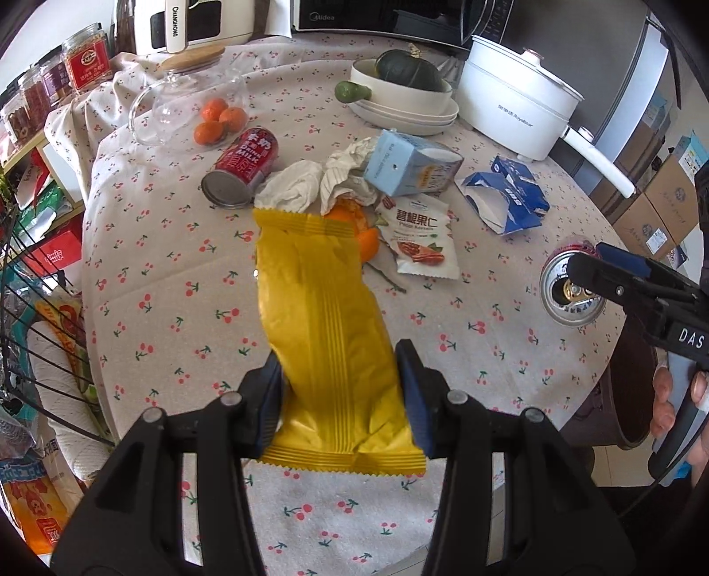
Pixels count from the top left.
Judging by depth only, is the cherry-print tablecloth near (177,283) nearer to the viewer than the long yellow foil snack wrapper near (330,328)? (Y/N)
N
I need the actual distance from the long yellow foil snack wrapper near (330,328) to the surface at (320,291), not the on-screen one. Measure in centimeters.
Looks like 1.3cm.
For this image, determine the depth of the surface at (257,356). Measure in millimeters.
Depth: 177mm.
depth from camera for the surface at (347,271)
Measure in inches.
It's roughly 4.0in from the lens.
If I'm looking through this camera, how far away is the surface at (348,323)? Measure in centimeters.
9.3cm or so.
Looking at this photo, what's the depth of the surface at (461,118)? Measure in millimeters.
I'd estimate 411mm.
